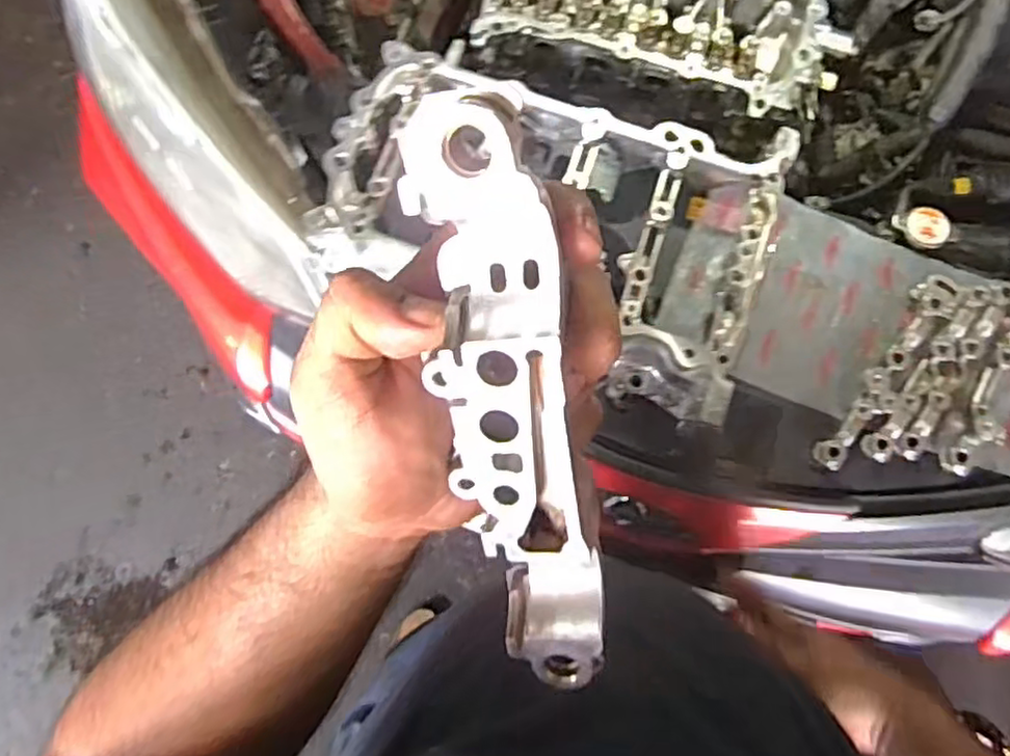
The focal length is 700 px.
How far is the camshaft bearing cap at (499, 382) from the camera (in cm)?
20.8
